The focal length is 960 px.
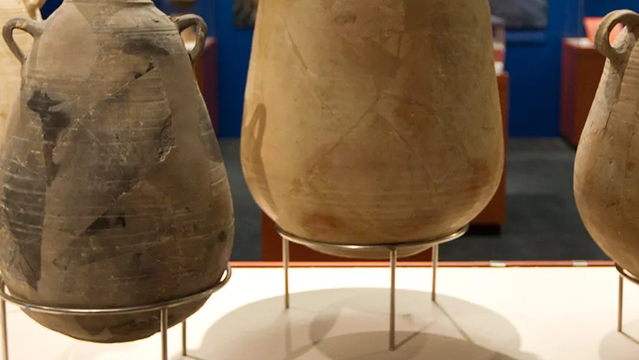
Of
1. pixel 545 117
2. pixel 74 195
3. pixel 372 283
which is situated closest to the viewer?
pixel 74 195

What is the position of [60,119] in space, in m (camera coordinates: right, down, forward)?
(-0.46, -0.11, 1.74)

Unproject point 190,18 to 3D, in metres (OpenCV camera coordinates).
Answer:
(-0.25, -0.31, 1.88)

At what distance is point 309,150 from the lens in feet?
6.64

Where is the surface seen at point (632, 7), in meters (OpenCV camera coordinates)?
(1.49, -0.82, 4.49)

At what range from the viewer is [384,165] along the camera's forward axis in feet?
6.54

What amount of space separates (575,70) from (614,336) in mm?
2436

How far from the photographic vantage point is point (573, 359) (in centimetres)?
217

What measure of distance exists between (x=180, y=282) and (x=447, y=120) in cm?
65

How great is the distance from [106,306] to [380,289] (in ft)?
3.48

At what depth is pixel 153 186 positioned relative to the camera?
1.75 meters

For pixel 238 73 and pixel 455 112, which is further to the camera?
pixel 238 73

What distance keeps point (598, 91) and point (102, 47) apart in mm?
1016

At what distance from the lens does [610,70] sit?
1.97 meters

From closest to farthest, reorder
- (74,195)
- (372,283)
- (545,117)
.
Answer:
(74,195) < (372,283) < (545,117)

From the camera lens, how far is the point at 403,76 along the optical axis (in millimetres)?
1972

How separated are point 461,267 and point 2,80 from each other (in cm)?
138

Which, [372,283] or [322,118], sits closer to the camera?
[322,118]

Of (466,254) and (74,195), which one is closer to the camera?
(74,195)

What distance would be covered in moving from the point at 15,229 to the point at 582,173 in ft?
3.71

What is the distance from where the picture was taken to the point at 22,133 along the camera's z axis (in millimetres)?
1779

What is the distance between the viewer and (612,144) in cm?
190

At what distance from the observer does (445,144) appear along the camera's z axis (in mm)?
2020
